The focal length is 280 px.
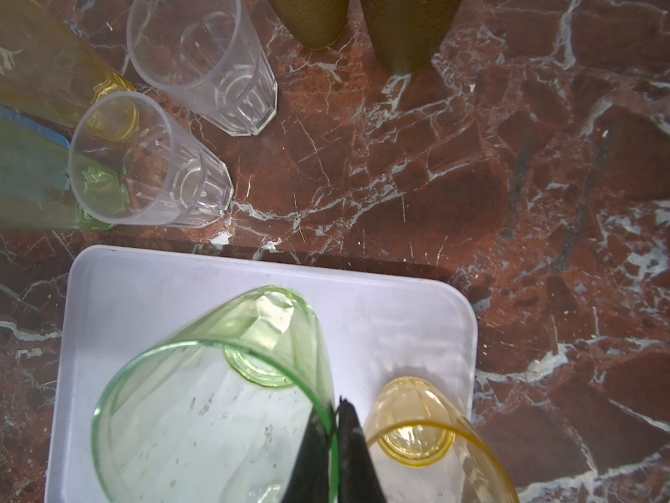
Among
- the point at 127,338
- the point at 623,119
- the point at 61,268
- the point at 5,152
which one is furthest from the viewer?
the point at 61,268

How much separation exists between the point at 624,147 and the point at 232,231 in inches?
12.78

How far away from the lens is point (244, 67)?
0.646ft

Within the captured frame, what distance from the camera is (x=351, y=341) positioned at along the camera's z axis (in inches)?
9.46

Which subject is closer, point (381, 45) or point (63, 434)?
point (381, 45)

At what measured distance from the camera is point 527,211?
0.741 ft

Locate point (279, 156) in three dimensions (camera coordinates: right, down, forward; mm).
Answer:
(-52, -82, 263)

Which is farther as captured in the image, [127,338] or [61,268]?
[61,268]

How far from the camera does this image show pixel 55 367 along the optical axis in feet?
0.967

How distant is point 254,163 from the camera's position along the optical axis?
0.267 meters

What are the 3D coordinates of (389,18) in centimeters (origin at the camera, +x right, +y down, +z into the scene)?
(3.5, -14.0, 18.4)

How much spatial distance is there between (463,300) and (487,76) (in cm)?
17.2

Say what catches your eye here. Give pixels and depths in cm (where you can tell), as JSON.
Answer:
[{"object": "lilac tray", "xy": [134, 296], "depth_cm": 27.8}, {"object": "faceted translucent green glass", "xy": [216, 392]}]

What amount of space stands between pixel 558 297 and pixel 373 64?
0.234 m

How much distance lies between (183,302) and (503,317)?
28.2 centimetres

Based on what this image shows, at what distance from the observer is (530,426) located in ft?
0.717

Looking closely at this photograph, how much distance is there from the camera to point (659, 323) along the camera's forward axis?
0.683ft

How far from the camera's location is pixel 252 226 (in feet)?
0.867
